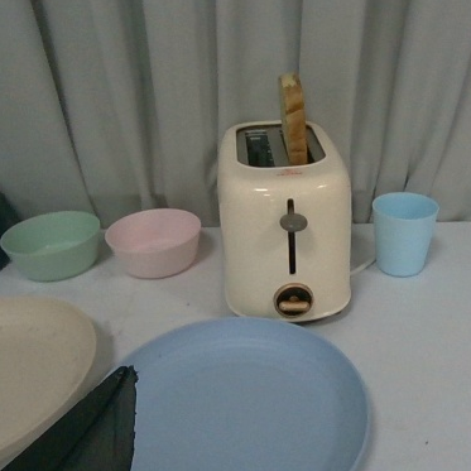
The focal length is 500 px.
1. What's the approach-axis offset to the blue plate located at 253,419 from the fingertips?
Only counting the approach direction, the blue plate located at 253,419 is forward of the fingertip plane by 22.3 centimetres.
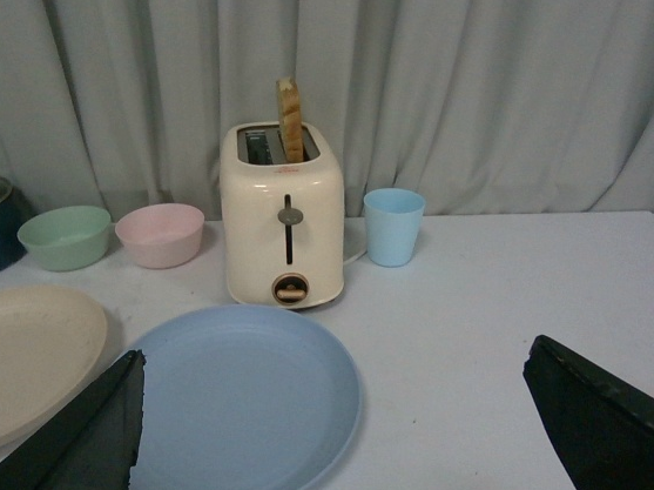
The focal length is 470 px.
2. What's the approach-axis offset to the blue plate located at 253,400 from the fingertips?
Only counting the approach direction, the blue plate located at 253,400 is forward of the fingertip plane by 22.3 centimetres.
